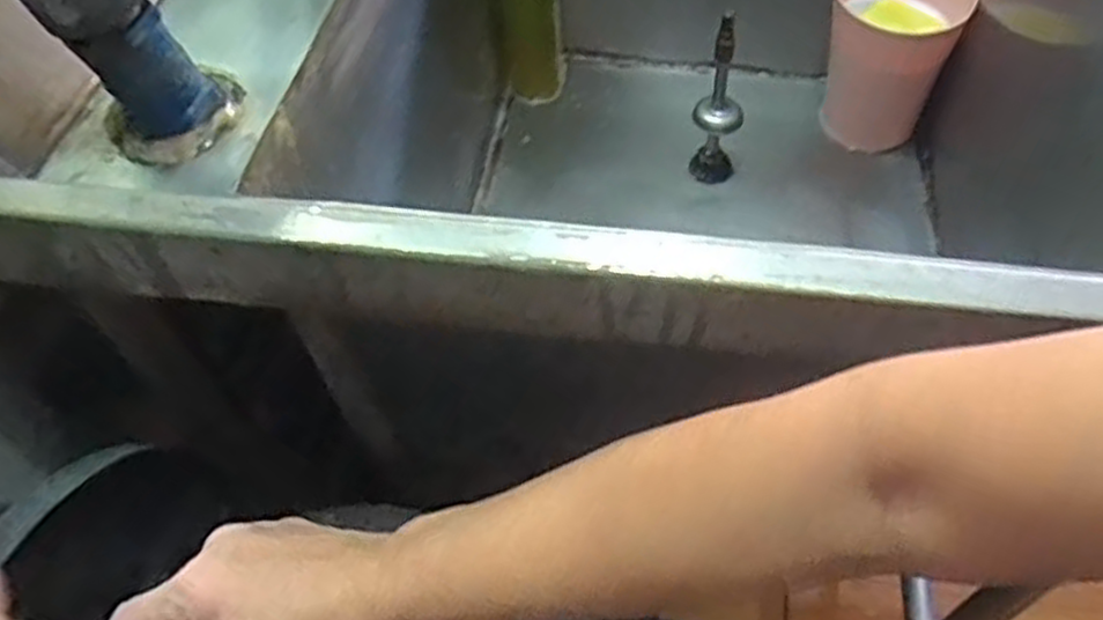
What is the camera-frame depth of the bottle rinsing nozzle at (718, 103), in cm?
89.9
